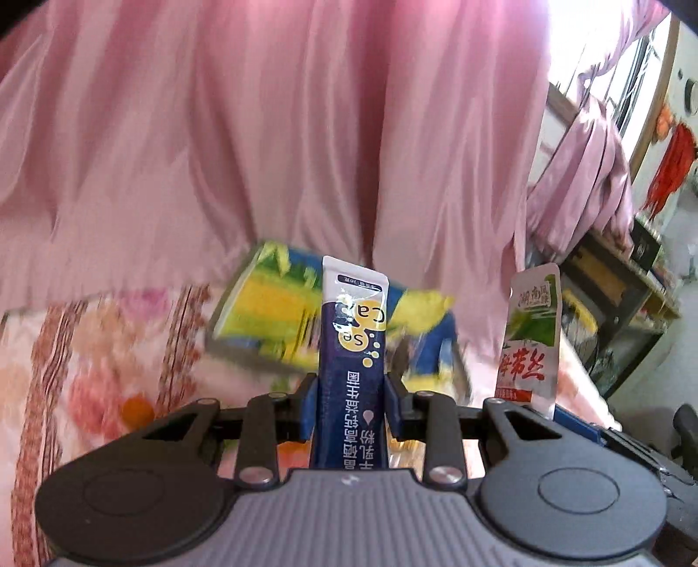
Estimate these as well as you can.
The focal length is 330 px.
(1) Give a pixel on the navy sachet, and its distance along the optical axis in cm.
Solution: column 352, row 366, 13.8 cm
